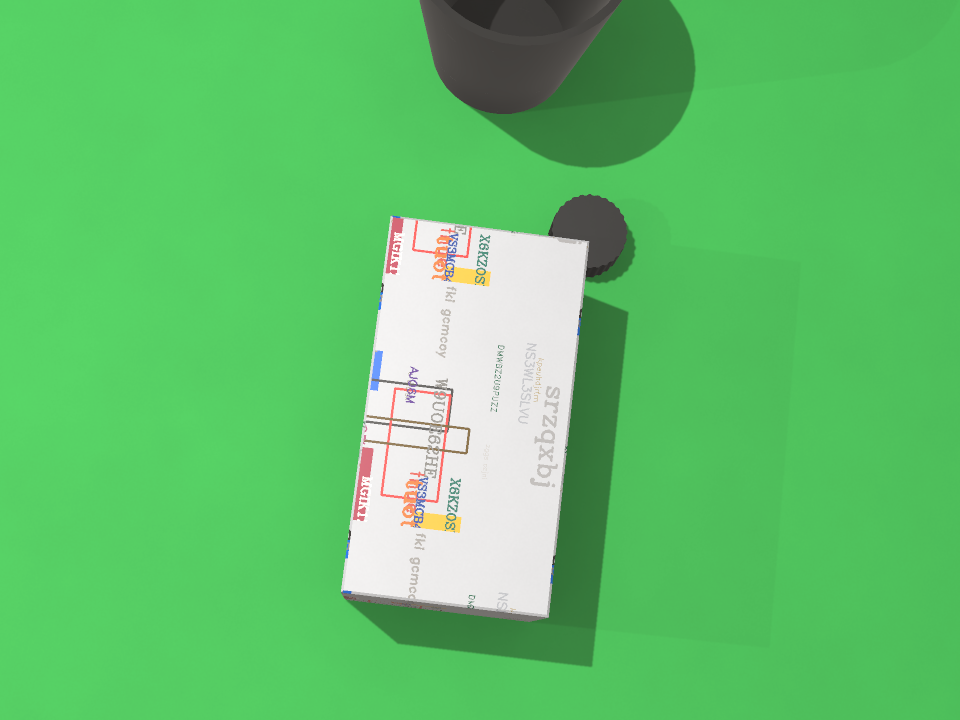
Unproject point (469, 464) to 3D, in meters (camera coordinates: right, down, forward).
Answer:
(-0.003, 0.034, 0.519)

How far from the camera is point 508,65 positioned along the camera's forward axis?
54.0cm

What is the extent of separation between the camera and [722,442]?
0.60m

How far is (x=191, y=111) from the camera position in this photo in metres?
0.61

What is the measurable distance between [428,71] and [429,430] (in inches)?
6.45

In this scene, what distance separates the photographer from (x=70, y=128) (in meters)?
0.60

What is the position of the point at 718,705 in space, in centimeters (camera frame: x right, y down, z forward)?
(8.6, 12.5, 57.9)

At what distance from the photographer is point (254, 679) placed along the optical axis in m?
0.57

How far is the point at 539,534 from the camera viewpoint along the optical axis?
1.694 feet

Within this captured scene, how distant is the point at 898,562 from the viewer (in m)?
0.59

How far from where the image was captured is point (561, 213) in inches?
23.29

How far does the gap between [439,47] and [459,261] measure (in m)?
0.08

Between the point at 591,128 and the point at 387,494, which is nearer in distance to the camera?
the point at 387,494

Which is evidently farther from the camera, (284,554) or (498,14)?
(498,14)

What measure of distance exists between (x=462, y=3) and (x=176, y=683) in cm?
27.5

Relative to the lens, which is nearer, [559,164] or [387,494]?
[387,494]

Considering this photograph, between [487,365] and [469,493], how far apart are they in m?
0.04

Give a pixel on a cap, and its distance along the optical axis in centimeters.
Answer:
(592, 227), 59.1 centimeters
